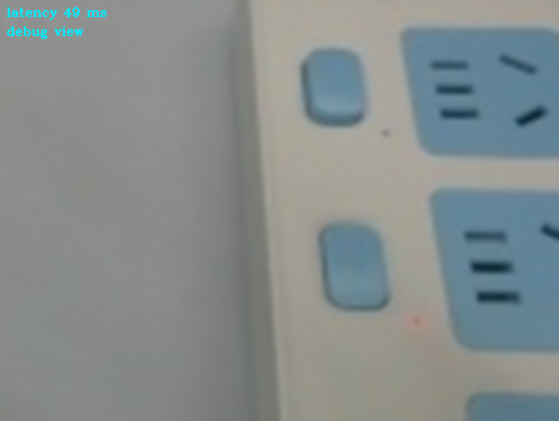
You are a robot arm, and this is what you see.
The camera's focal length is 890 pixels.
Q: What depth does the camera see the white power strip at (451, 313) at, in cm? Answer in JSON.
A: {"result_cm": 17.0}
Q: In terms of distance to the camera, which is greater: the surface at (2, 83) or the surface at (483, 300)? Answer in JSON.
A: {"result": "surface at (2, 83)"}
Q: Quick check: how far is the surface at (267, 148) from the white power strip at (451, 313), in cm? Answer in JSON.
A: {"result_cm": 4.8}
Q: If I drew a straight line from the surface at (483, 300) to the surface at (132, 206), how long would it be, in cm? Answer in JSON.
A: {"result_cm": 8.0}
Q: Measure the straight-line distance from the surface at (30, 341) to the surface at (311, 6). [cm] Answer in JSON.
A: {"result_cm": 9.7}
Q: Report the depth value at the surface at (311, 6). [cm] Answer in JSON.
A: {"result_cm": 20.9}
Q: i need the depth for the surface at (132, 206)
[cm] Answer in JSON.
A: {"result_cm": 20.6}
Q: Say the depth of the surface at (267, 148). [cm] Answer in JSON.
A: {"result_cm": 18.6}
